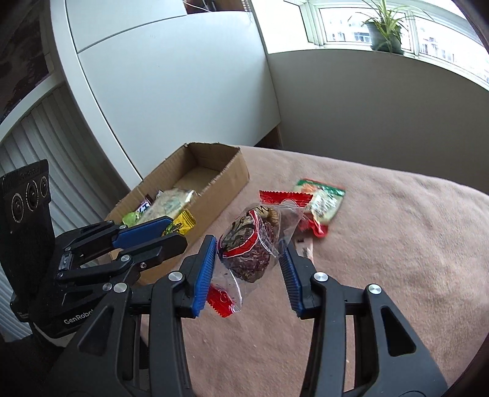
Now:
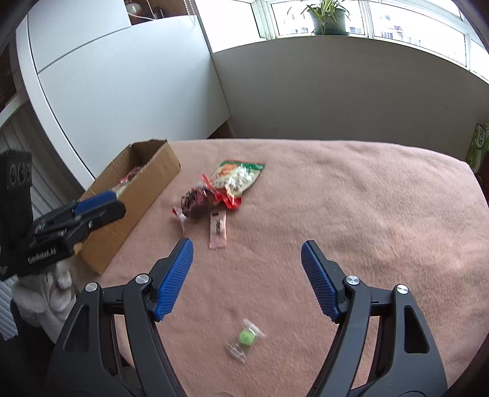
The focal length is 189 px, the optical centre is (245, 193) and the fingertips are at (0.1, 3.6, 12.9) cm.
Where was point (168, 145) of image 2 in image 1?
[241, 154]
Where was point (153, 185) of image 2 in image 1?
[223, 196]
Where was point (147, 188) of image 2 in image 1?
[217, 200]
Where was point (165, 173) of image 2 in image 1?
[236, 183]
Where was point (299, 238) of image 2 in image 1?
[382, 272]
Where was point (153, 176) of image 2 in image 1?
[224, 186]
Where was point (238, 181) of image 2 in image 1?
[323, 207]
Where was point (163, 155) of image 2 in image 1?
[236, 165]
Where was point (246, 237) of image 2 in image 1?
[334, 268]
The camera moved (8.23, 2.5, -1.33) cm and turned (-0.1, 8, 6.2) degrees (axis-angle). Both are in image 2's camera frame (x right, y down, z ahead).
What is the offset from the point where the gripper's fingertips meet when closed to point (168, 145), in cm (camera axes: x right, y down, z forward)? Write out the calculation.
In image 1: (241, 154)
Lens distortion: too large to triangulate
Depth ≈ 30.9 cm
Right of the camera ≈ -13.7 cm
Down from the camera ≈ -8.5 cm
Offset = (right, down, depth) − fingertips = (-13.7, -8.5, 30.9) − (0.1, 3.6, 12.9) = (-13.8, -12.1, 18.0) cm
Between the fingers? no
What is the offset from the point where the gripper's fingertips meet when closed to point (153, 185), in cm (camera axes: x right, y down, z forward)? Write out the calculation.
In image 1: (223, 196)
Lens distortion: too large to triangulate
Depth ≈ 29.5 cm
Right of the camera ≈ -15.7 cm
Down from the camera ≈ -1.3 cm
Offset = (right, down, depth) − fingertips = (-15.7, -1.3, 29.5) − (0.1, 3.6, 12.9) = (-15.8, -4.9, 16.6) cm
Between the fingers? no
